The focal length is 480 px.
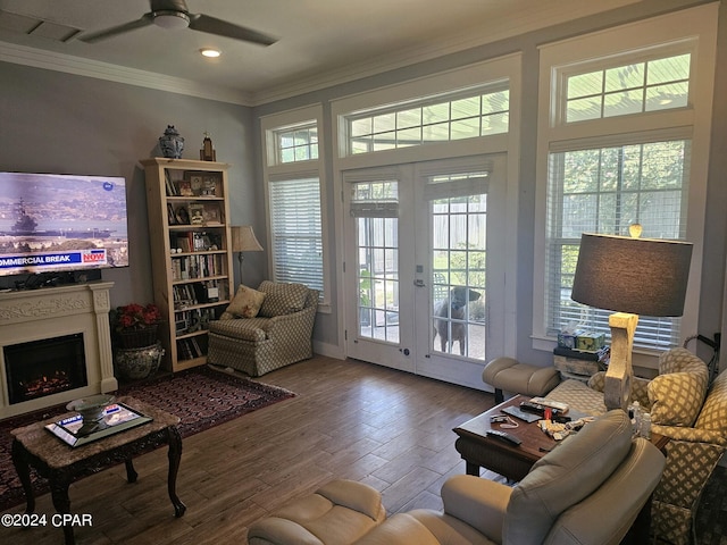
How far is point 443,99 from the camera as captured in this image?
4223mm

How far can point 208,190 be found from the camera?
519cm

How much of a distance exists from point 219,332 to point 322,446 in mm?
2158

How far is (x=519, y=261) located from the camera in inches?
150

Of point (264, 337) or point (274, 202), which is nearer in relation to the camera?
point (264, 337)

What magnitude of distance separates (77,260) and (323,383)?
8.17ft

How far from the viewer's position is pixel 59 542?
2385 mm

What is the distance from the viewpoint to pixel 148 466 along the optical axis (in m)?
3.10

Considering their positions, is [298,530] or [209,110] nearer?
[298,530]

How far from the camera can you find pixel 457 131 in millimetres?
4152

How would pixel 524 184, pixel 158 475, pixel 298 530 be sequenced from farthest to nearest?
pixel 524 184 → pixel 158 475 → pixel 298 530

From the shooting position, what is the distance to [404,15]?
3.57 meters

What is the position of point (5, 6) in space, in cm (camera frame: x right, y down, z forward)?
(-239, -178, 321)

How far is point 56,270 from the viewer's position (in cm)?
420

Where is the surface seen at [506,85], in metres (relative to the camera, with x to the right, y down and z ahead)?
(1.14, -1.49, 3.85)

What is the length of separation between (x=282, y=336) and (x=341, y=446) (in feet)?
6.09

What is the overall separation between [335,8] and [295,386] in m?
3.14

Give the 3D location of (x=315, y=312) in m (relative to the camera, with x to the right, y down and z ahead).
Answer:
(-0.54, 0.45, 5.34)

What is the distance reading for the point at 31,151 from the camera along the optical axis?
4191 mm

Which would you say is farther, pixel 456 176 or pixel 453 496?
pixel 456 176

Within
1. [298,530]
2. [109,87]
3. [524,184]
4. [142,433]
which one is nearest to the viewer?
[298,530]

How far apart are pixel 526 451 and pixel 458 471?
1017 mm

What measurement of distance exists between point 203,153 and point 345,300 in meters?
2.20
